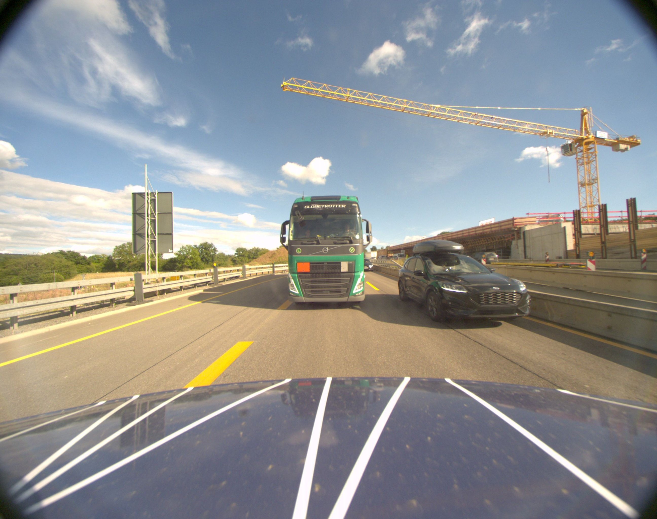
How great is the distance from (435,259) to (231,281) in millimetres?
16361

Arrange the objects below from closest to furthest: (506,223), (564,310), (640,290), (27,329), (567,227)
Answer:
1. (564,310)
2. (27,329)
3. (640,290)
4. (567,227)
5. (506,223)

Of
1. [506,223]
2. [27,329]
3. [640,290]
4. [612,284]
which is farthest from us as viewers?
[506,223]

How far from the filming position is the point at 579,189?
158 ft

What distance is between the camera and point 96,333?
5.99 metres

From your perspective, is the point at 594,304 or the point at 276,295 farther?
the point at 276,295

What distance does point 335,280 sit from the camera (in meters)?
6.87

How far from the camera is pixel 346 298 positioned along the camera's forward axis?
23.9 ft

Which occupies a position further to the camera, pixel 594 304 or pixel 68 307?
pixel 594 304

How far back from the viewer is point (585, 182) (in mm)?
46513

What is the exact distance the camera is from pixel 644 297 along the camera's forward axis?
21.7 ft

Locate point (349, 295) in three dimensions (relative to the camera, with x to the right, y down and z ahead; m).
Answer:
(0.63, 1.06, 7.28)

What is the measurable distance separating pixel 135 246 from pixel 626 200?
35.4 meters

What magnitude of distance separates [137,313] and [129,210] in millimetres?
5829

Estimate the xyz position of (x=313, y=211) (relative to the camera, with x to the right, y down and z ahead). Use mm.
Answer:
(-493, -1531, 7057)

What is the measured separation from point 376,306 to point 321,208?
3.87 meters

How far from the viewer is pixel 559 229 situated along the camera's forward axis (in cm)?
2549

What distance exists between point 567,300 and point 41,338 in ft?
50.1

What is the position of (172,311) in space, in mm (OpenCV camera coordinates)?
(-5653, 1789, 8291)

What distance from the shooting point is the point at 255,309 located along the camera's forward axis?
8.08 m

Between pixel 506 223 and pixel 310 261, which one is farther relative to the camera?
pixel 506 223

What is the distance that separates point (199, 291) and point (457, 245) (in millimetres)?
48457

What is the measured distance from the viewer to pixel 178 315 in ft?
25.2
